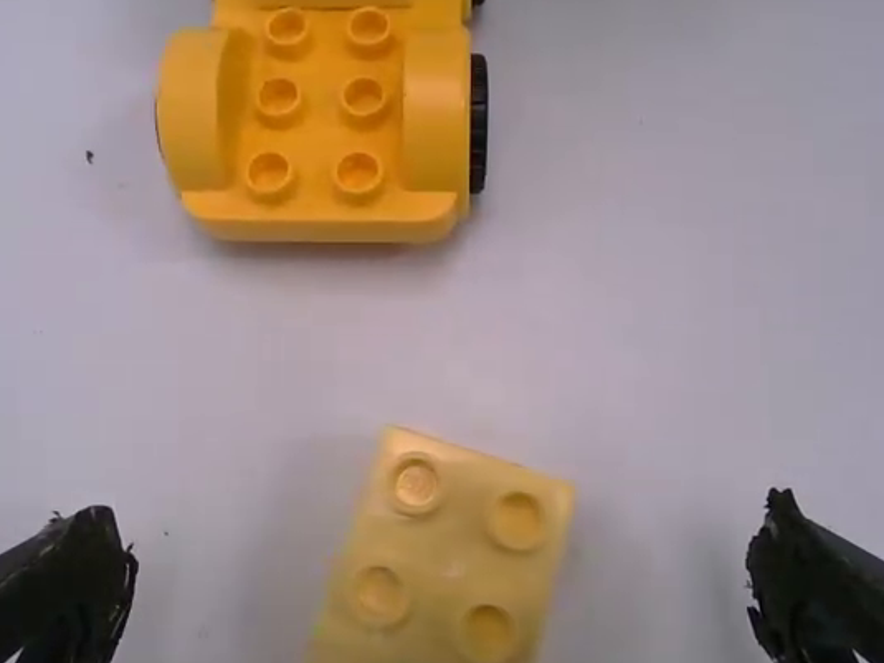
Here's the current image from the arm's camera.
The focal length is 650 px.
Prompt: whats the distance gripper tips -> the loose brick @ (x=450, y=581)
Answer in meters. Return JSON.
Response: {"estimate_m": 0.006}

